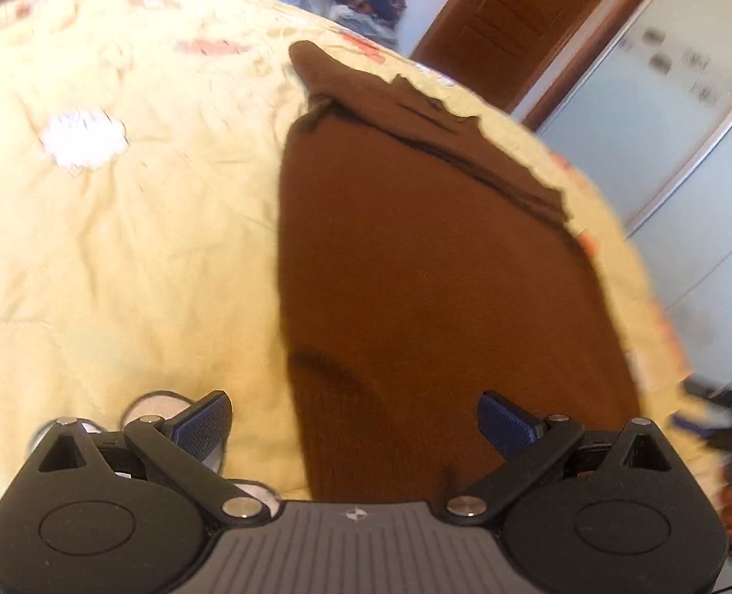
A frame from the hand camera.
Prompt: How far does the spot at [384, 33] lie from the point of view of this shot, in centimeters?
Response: 174.0

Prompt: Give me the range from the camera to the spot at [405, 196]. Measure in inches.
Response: 11.4

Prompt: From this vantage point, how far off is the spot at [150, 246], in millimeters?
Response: 156

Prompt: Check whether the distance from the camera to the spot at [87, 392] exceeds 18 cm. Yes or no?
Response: no

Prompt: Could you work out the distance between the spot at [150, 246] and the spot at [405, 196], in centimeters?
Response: 19.3

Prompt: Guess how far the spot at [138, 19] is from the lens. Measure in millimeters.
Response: 291

